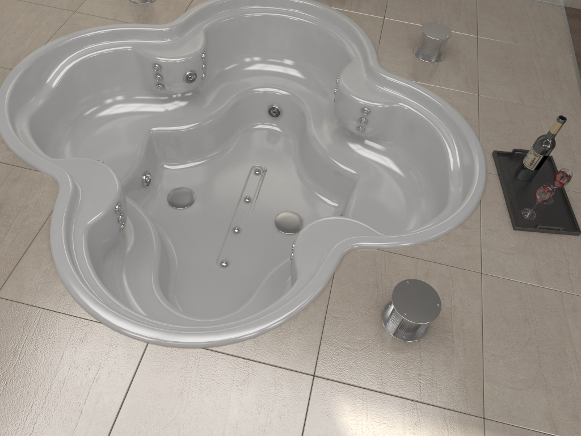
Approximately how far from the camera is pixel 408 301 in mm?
1501

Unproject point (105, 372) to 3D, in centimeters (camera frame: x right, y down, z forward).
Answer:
(-53, 44, 143)

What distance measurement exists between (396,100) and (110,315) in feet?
5.18

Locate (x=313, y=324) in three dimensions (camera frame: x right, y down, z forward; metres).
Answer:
(0.07, 0.33, 1.57)

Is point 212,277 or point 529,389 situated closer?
point 529,389

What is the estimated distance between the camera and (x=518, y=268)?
1770 mm

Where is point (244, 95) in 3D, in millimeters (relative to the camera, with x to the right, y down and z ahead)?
(-261, -691, 2842)

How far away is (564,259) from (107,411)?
159cm

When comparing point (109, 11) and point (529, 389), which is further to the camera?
point (109, 11)

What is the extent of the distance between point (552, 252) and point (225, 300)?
1362 mm

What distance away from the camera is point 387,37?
8.46ft

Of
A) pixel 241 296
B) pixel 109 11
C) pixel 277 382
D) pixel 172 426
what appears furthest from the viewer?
pixel 109 11

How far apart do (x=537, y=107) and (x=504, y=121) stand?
22 centimetres

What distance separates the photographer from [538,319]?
165cm

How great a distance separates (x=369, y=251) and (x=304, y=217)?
911 mm

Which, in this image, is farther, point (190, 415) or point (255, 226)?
point (255, 226)

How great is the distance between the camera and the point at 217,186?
107 inches

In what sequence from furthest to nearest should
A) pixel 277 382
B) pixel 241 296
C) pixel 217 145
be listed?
pixel 217 145, pixel 241 296, pixel 277 382

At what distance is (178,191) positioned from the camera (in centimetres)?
266

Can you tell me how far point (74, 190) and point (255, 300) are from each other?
2.64 ft

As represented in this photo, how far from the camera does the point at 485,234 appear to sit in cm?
185

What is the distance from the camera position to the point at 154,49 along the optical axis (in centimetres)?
244

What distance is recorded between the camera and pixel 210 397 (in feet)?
4.63
